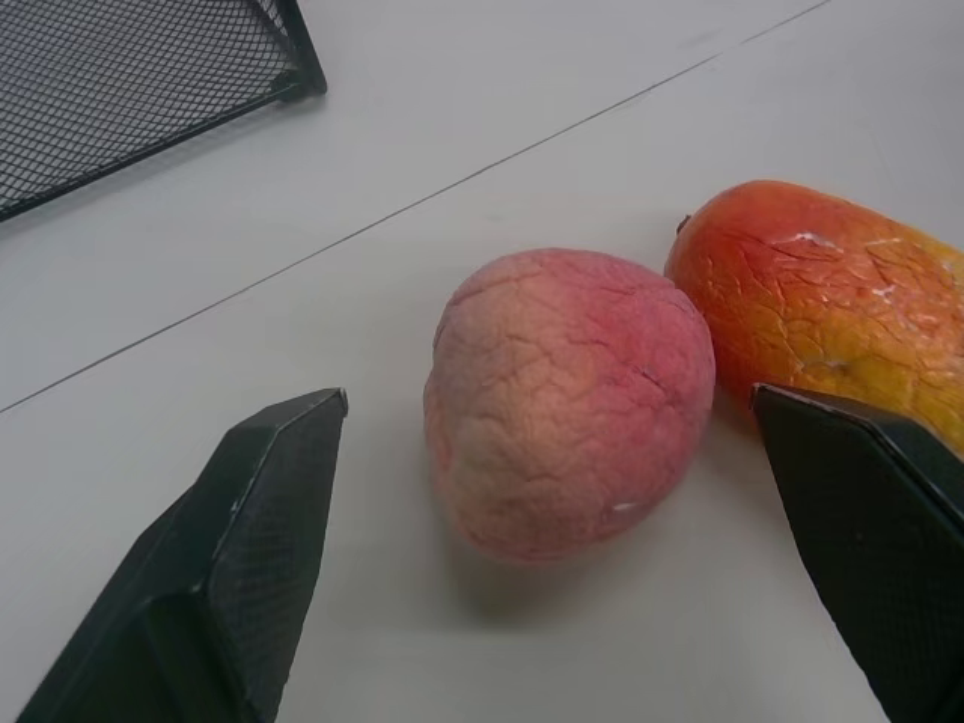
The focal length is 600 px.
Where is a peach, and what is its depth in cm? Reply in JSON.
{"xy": [564, 401], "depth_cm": 9.2}
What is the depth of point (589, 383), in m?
0.093
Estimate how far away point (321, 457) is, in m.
0.087
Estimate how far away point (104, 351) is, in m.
0.178
